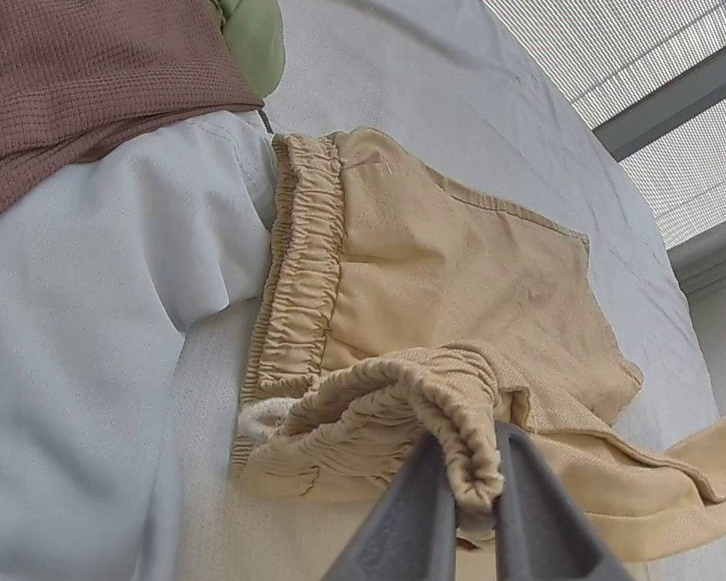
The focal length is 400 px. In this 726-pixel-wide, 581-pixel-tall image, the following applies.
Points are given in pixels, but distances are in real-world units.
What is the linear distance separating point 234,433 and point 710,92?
151.3 centimetres

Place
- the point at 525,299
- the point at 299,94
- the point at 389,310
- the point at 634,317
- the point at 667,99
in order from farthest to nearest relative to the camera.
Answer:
the point at 667,99, the point at 634,317, the point at 525,299, the point at 299,94, the point at 389,310

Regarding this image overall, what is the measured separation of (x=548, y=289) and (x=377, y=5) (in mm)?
372

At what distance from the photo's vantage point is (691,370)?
73.8 cm

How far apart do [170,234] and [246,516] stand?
0.117m

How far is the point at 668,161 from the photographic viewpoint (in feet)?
4.055

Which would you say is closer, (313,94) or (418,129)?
(313,94)

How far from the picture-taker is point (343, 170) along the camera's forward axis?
211 millimetres

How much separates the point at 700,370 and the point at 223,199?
113.9 cm

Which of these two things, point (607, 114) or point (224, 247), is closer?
point (224, 247)

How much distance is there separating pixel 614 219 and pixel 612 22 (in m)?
0.734

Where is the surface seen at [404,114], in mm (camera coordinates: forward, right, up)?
(341, 34, 160)

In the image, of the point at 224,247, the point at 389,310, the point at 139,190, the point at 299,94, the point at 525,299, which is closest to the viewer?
the point at 139,190

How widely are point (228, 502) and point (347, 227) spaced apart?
138 millimetres

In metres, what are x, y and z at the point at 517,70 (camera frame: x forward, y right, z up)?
(0.715, 0.316, 0.469)

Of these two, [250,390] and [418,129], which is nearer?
[250,390]

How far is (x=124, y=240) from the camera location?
13.6 cm

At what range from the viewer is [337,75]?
0.990 ft

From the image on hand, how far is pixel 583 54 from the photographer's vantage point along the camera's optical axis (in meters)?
0.999

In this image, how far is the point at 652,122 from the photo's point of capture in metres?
1.045

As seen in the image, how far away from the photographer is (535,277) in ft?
1.192

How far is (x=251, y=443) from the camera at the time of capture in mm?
165

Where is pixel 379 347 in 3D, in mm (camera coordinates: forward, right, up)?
(204, 8, -29)
